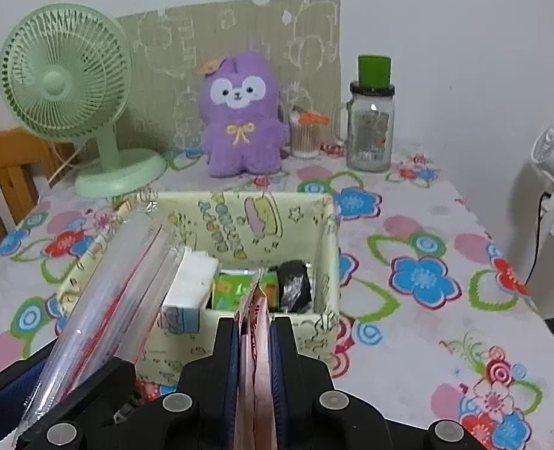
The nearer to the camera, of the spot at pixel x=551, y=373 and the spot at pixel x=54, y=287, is the spot at pixel x=551, y=373.
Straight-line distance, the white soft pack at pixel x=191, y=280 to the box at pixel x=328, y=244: 5in.
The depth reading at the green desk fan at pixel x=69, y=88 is 17in.
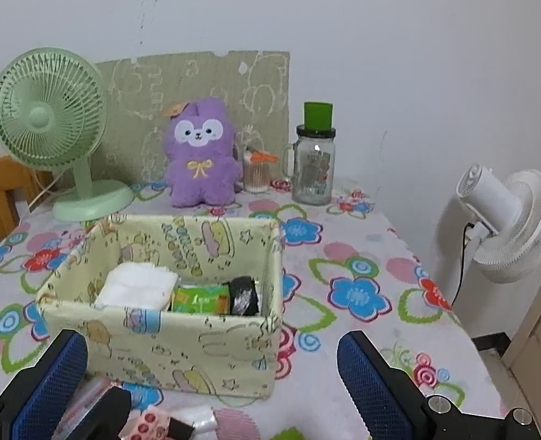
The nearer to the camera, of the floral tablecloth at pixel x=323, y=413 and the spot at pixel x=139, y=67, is the floral tablecloth at pixel x=323, y=413.
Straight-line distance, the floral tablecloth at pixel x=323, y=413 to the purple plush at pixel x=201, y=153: 18in.
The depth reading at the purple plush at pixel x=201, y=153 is 23in.
